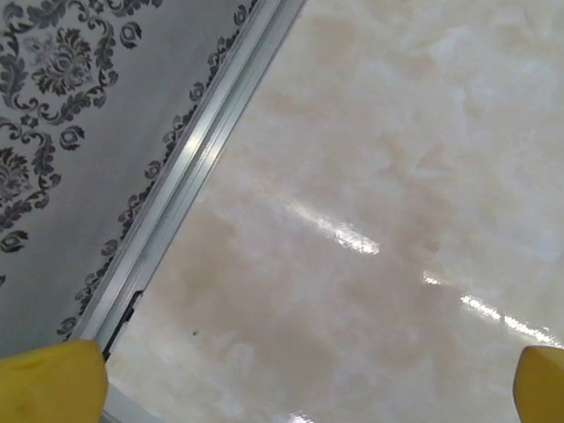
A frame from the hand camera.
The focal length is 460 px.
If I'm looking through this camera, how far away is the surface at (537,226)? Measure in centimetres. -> The camera is 21.4 centimetres from the surface at (537,226).
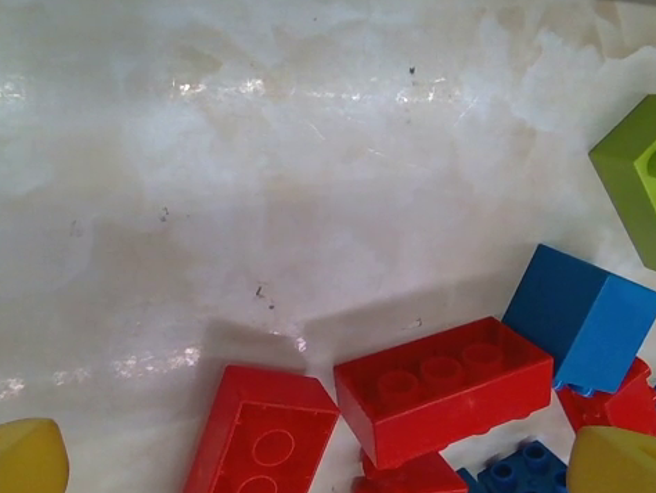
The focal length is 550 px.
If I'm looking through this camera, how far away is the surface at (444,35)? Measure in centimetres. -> The camera is 16.1 centimetres from the surface at (444,35).
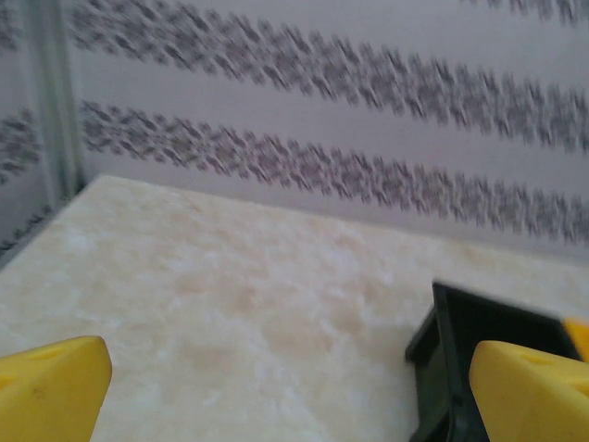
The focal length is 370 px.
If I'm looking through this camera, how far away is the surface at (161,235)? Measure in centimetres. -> The camera is 43.9 centimetres from the surface at (161,235).
